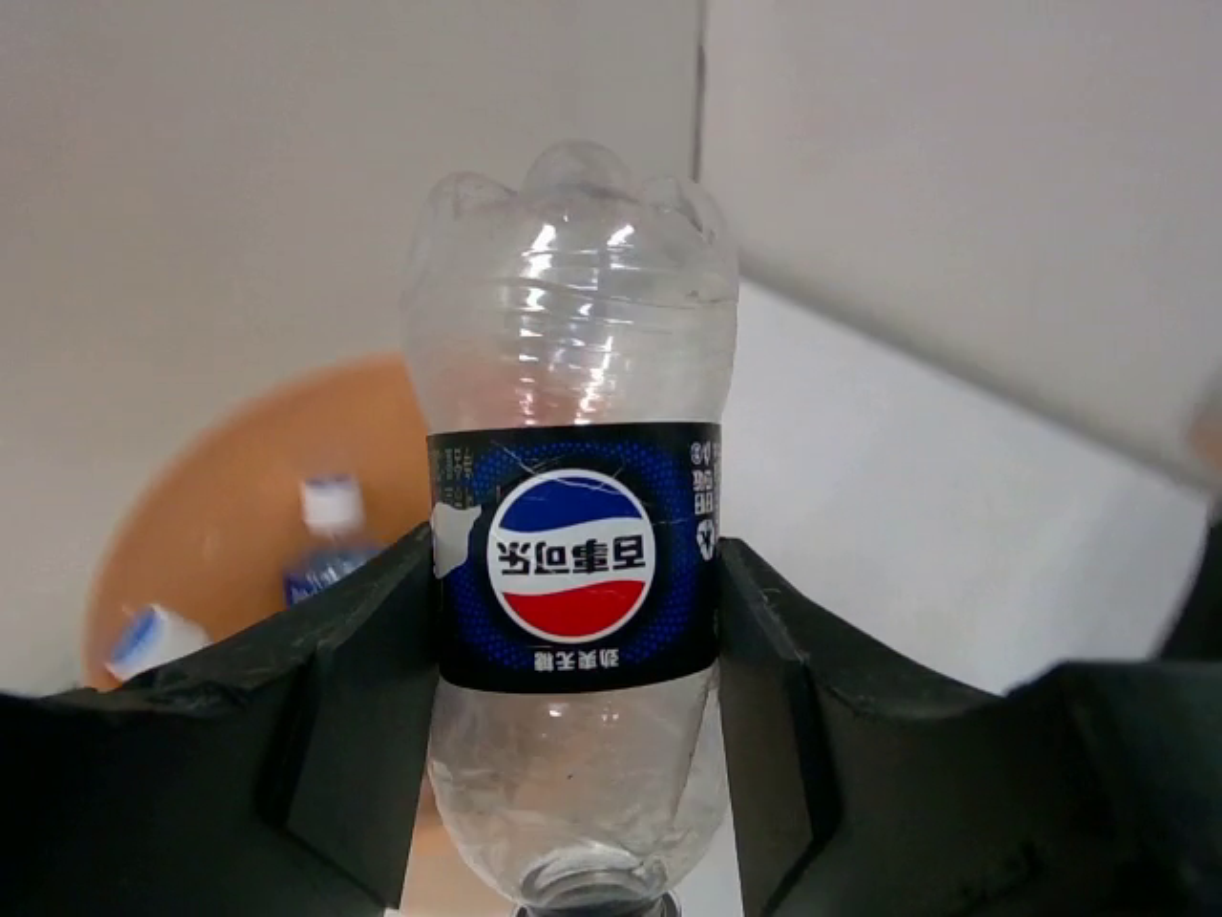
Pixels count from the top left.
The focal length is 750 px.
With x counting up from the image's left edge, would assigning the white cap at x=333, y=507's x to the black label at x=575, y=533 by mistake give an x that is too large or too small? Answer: Too small.
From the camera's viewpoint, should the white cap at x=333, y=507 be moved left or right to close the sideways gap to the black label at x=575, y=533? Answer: Right.
